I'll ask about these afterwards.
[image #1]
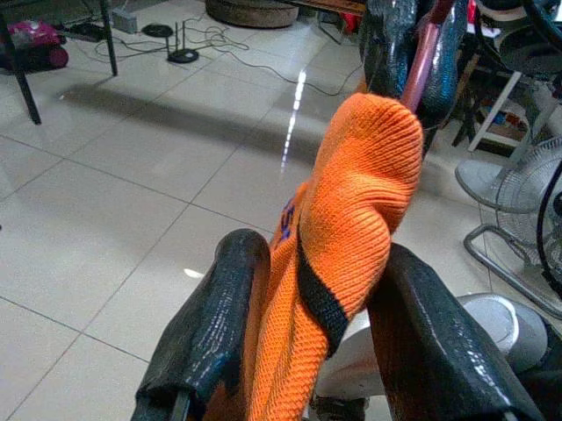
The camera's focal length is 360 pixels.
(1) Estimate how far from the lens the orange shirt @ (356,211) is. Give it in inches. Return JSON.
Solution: {"value_in": 2.9}
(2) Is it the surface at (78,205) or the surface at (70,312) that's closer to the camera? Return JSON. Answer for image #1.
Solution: {"value": "surface at (70,312)"}
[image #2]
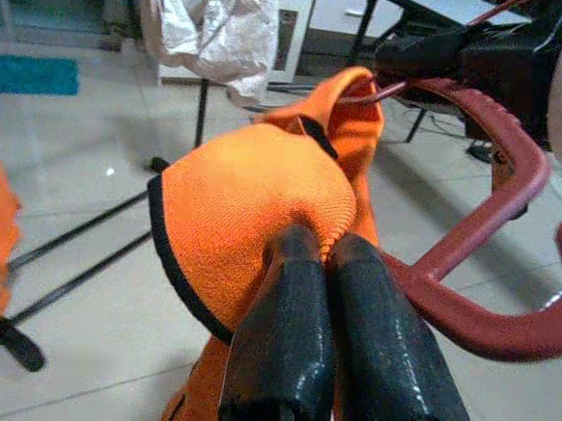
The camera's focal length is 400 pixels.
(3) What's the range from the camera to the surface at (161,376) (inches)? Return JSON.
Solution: {"value_in": 31.7}
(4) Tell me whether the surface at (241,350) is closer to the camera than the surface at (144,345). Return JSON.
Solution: {"value": true}
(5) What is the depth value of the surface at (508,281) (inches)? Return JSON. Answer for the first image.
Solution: {"value_in": 47.2}
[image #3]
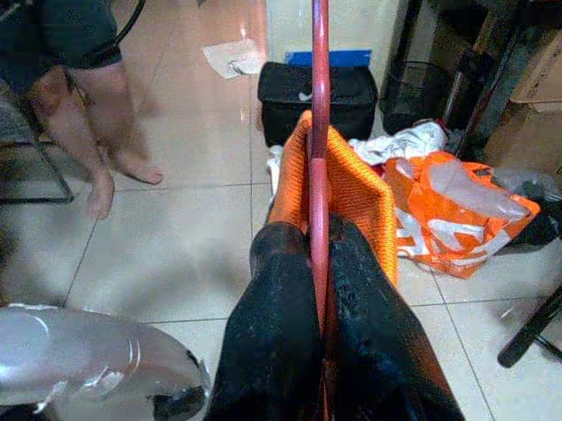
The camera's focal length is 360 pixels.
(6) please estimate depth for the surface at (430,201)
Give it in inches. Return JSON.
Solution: {"value_in": 35.6}
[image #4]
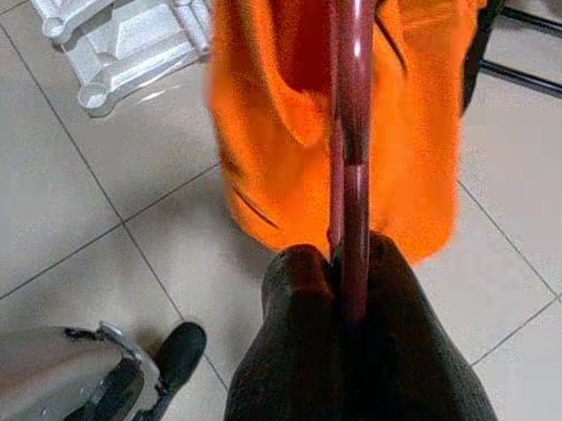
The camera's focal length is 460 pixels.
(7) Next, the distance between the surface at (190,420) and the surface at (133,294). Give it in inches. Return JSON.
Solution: {"value_in": 9.1}
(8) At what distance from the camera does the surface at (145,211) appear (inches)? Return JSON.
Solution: {"value_in": 33.3}
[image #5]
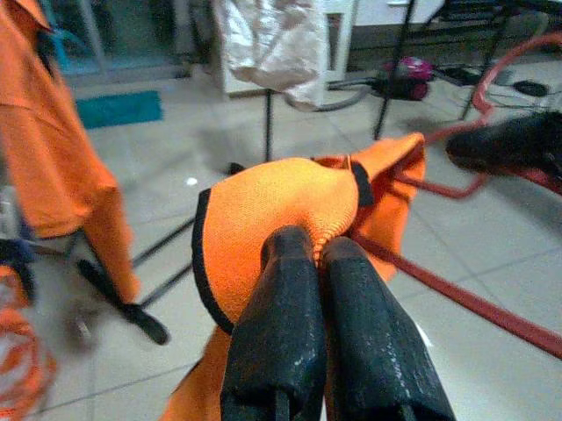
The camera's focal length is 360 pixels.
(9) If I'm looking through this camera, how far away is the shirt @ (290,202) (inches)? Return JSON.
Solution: {"value_in": 4.8}
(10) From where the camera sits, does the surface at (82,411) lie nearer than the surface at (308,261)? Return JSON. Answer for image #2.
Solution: {"value": false}
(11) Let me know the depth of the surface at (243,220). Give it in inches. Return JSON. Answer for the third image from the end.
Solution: {"value_in": 50.2}
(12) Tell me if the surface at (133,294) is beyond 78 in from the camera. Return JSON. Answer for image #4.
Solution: {"value": false}
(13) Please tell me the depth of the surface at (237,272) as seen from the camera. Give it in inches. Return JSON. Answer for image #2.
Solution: {"value_in": 4.2}
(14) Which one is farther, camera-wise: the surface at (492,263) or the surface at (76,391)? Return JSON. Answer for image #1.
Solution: {"value": "surface at (492,263)"}
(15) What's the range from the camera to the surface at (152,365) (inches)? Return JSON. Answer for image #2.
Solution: {"value_in": 32.1}
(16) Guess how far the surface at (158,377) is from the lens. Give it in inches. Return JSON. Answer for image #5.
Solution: {"value_in": 31.5}
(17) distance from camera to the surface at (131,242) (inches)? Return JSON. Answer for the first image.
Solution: {"value_in": 41.4}
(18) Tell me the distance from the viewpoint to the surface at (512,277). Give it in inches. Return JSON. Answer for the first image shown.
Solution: {"value_in": 47.3}
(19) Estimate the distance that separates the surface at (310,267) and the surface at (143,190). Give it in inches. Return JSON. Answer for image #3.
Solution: {"value_in": 57.0}
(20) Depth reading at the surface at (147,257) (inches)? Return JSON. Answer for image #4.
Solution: {"value_in": 32.3}
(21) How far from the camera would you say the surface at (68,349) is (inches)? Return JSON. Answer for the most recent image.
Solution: {"value_in": 33.0}
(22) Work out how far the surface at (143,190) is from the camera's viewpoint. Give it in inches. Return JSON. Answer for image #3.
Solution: {"value_in": 55.5}
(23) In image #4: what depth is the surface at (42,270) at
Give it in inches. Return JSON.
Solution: {"value_in": 32.3}
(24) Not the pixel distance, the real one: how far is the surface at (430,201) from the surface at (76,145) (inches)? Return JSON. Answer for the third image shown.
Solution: {"value_in": 45.1}
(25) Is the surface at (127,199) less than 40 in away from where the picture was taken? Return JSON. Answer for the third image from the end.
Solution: {"value": false}
